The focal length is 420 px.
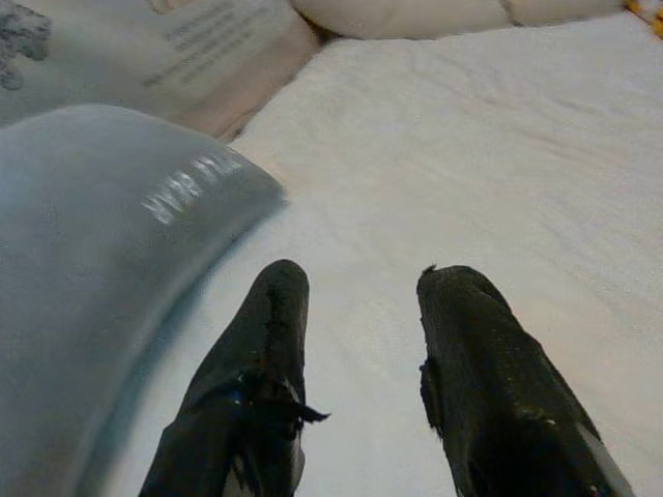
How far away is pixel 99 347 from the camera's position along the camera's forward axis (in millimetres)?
285

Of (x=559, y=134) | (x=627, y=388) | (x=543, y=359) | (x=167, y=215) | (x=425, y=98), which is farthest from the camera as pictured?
(x=425, y=98)

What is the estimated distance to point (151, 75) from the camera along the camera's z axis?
57.9 cm

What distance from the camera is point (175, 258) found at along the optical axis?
35.0cm

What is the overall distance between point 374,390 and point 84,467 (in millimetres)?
201

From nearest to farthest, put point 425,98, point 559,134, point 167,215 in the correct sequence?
point 167,215
point 559,134
point 425,98

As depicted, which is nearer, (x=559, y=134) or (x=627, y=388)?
(x=627, y=388)

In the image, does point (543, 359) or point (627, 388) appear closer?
point (543, 359)

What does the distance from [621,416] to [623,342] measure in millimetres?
61

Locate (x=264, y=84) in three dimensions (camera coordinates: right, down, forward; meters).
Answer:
(-0.127, -0.306, 0.796)

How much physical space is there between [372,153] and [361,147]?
0.090 feet

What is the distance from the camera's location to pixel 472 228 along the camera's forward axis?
422mm

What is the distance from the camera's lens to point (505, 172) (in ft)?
1.61

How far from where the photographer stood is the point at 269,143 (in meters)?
0.63

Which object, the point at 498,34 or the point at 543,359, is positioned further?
the point at 498,34

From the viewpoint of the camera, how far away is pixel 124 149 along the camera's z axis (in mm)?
356

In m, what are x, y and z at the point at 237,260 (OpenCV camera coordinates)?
(-0.094, 0.016, 0.422)

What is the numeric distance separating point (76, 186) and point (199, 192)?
3.85 inches

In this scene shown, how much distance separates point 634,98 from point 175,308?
0.67 metres

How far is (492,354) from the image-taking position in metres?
0.07

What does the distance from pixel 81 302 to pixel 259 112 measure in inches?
20.79

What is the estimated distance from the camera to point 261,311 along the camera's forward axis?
7.7 cm

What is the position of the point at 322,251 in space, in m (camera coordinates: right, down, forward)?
(-0.009, 0.006, 0.420)
